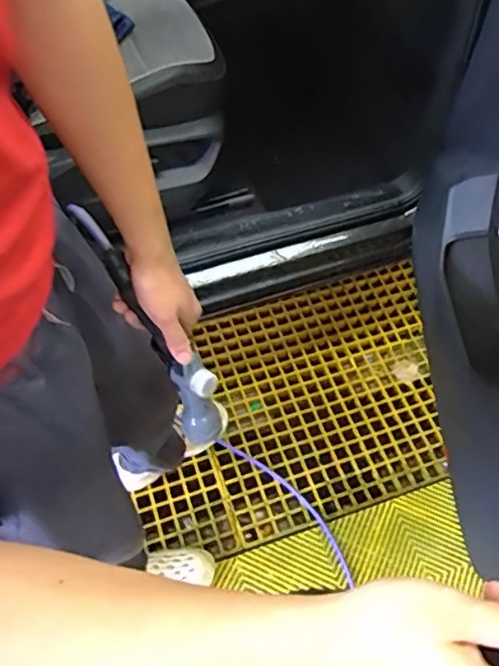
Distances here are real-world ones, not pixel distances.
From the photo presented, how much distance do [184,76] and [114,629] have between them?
1.10 meters

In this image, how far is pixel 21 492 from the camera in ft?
1.87

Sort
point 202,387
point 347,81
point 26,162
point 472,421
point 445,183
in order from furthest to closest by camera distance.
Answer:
point 347,81 > point 445,183 > point 472,421 > point 202,387 > point 26,162

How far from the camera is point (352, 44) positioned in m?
1.47

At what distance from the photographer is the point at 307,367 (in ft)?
5.26

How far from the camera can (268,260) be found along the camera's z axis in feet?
4.39

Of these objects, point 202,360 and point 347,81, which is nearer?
point 202,360

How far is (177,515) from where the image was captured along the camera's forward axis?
53.47 inches

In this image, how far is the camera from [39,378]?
56.2cm

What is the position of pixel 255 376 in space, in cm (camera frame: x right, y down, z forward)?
(2.0, 12.2, 158.0)

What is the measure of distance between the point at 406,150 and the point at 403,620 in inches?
54.13

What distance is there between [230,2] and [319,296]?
804 millimetres

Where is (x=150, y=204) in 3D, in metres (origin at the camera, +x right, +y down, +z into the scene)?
(-0.093, -0.122, 0.574)

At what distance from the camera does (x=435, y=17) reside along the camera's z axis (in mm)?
1153

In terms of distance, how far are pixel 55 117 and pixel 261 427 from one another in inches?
42.79

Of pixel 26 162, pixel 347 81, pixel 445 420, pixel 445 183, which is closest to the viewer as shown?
pixel 26 162

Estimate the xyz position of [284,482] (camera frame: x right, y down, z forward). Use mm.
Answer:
(88, 368, 1407)

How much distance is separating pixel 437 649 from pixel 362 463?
119.4 cm

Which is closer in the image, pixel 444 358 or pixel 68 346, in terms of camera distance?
pixel 68 346

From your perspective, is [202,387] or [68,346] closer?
[68,346]

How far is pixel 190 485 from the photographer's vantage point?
1.41 meters

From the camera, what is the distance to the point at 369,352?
64.41 inches

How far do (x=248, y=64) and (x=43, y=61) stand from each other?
3.973ft
